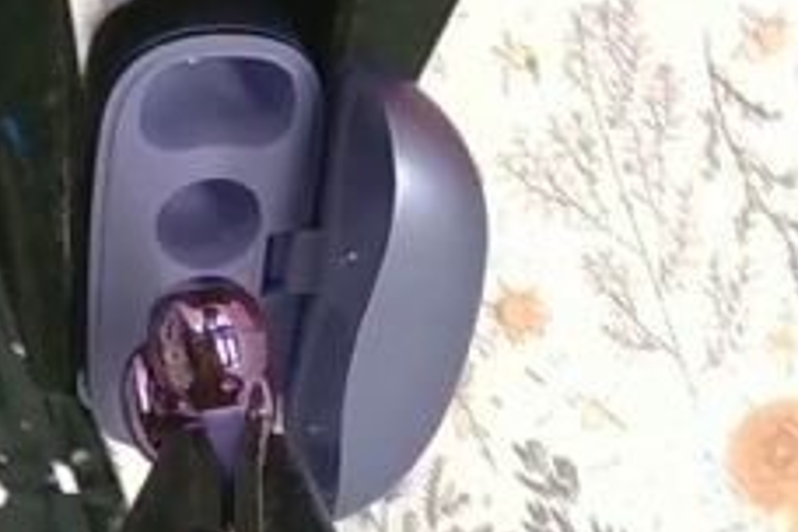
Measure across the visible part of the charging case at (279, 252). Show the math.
Actual span ≈ 4.7 cm
Edges: (92, 189), (473, 318)
Span in pixels = √((473 − 92)² + (318 − 189)²) = 402 px
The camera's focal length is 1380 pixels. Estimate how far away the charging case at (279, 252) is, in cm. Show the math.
Depth = focal length × actual span / span in pixels = 1380 × 4.7 / 402 = 16.1 cm
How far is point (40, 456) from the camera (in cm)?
47.1
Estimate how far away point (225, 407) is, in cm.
14.3
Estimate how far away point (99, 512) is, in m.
0.477
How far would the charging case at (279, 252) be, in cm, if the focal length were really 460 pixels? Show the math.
Depth = focal length × actual span / span in pixels = 460 × 4.7 / 402 = 5.4 cm
